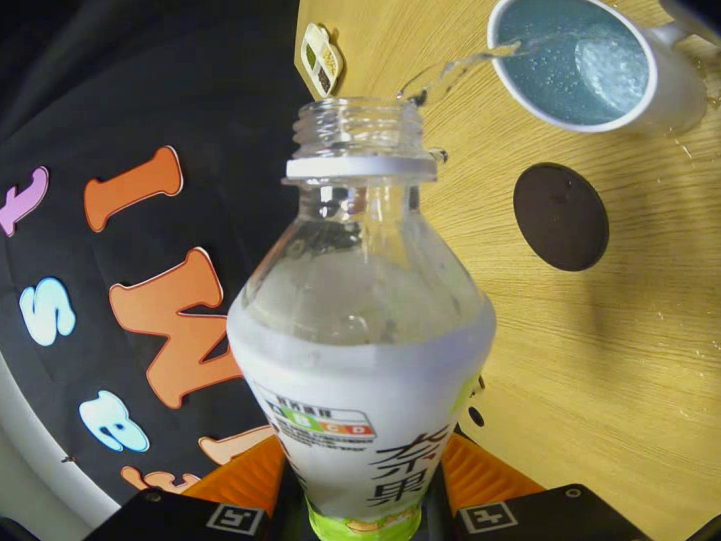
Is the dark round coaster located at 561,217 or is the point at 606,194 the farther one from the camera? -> dark round coaster located at 561,217
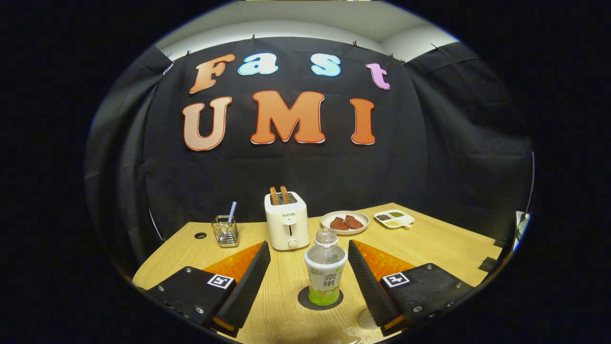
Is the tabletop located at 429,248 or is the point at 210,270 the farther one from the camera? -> tabletop located at 429,248
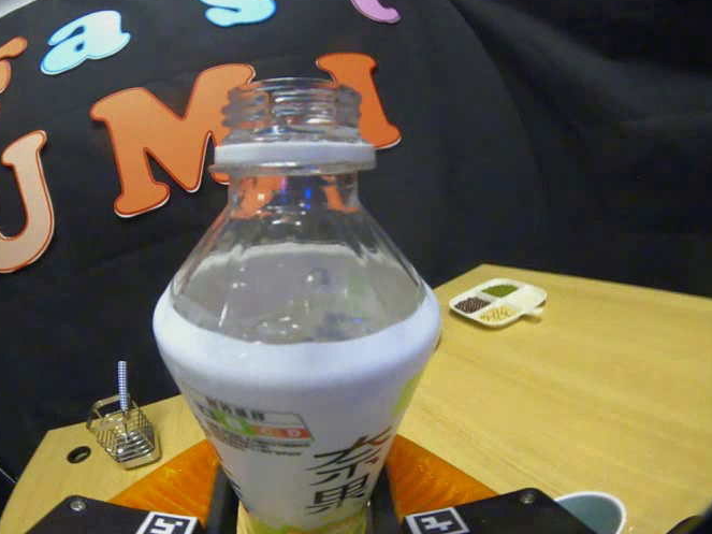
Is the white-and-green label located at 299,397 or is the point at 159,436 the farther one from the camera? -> point at 159,436
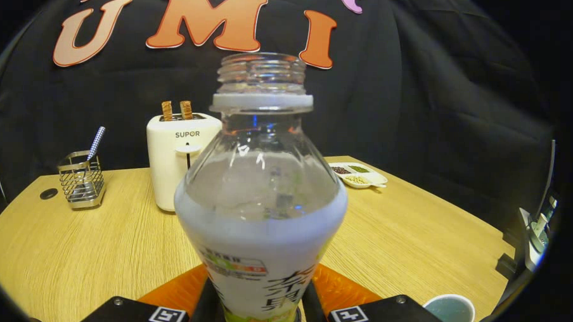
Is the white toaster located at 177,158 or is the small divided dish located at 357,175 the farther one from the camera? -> small divided dish
